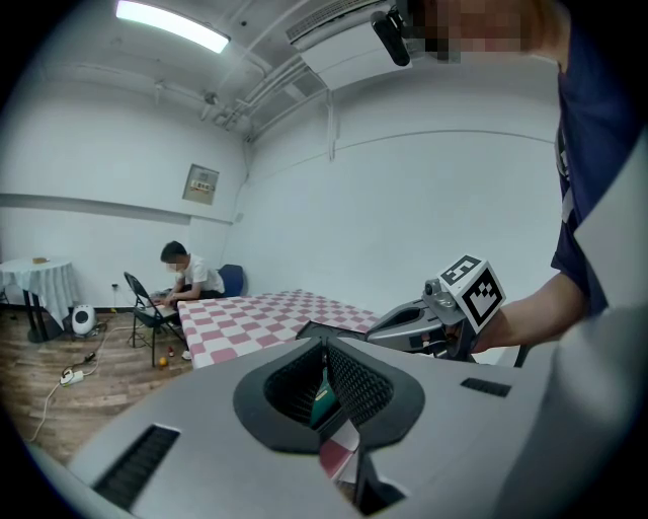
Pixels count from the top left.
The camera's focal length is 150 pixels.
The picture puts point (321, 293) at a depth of 1.31 m.
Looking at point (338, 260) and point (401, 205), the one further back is point (338, 260).
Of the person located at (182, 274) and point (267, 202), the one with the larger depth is point (267, 202).
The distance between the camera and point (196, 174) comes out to 1.73 m.
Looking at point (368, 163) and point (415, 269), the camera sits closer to point (415, 269).
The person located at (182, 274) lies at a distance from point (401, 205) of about 2.13 m.
